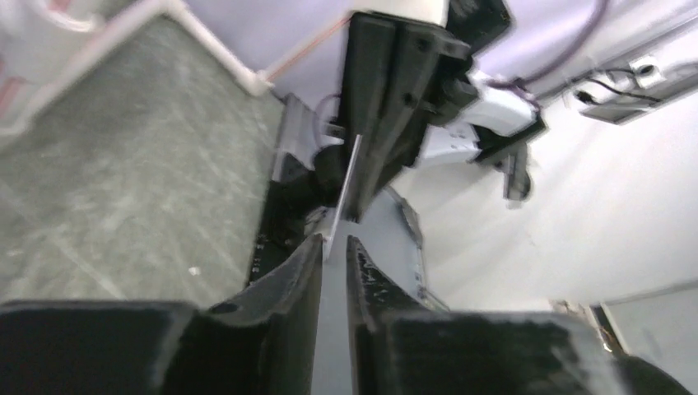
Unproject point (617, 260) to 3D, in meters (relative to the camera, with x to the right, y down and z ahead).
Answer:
(1.341, 0.302, 1.747)

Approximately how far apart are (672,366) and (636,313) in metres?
0.31

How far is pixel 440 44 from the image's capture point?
21.7cm

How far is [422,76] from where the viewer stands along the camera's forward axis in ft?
0.72

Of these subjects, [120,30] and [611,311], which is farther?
[611,311]

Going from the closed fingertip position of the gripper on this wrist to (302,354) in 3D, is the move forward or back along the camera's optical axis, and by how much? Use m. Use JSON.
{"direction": "back", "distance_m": 0.061}

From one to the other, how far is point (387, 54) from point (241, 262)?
352mm

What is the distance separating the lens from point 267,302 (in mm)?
79

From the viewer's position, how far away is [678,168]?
123.0 cm

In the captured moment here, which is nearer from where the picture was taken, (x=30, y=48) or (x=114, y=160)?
(x=30, y=48)

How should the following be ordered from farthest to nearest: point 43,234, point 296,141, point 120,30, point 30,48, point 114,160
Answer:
point 296,141, point 120,30, point 114,160, point 43,234, point 30,48

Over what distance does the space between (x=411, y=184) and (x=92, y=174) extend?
1.05m

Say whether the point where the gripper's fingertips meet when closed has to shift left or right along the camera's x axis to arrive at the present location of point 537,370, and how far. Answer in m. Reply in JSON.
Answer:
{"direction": "right", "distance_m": 0.022}

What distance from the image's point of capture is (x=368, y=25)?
213 mm

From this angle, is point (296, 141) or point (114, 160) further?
point (296, 141)

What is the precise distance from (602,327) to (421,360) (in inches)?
109.44

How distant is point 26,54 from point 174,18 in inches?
15.83

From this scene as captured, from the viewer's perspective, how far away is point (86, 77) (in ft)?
1.31

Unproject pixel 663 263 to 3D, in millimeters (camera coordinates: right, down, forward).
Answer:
(1599, 324, 1779)

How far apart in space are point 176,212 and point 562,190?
1360 mm

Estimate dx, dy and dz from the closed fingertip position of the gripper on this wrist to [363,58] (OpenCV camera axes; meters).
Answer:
(0.016, -0.105, 0.071)

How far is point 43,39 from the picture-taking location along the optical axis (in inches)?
7.98

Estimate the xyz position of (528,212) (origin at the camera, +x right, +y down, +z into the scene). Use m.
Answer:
(0.738, 0.053, 1.443)

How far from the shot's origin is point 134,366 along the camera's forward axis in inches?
1.19

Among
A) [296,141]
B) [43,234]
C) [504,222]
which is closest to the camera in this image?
[43,234]

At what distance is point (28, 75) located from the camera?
22.4cm

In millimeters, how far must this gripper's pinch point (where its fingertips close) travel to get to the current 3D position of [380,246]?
705
